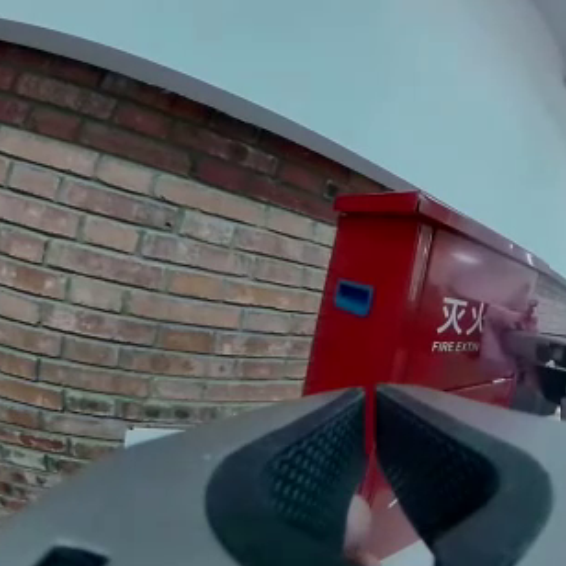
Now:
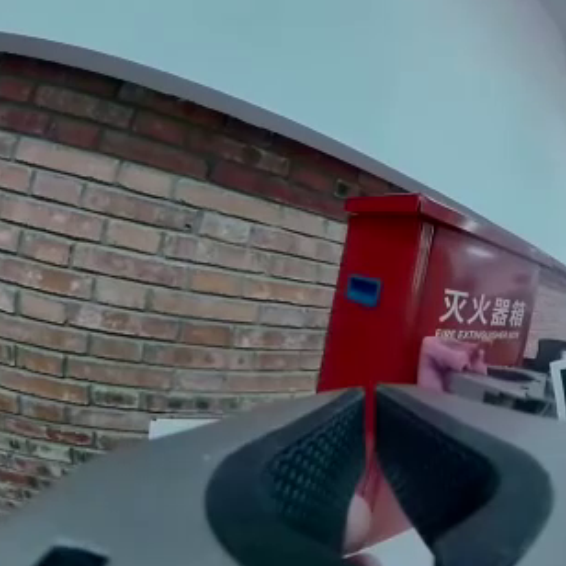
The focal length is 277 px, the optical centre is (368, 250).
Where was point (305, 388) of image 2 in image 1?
[290, 398]
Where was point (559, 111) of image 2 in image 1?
[552, 118]
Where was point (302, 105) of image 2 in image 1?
[292, 100]
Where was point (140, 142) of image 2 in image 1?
[121, 134]
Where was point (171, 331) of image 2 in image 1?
[148, 336]
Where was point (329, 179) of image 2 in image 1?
[318, 179]
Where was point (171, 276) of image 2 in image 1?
[149, 277]
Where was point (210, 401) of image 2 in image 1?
[189, 410]
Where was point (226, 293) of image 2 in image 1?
[208, 296]
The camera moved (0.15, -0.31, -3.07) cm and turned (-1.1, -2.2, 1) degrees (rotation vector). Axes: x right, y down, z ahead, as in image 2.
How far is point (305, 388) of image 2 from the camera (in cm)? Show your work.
Match in image 1: (290, 398)
Lens distortion: too large to triangulate
Estimated depth ≈ 70.6 cm
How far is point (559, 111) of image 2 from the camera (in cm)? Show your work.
Match in image 1: (552, 118)
Lens distortion: too large to triangulate
Estimated depth ≈ 137.8 cm
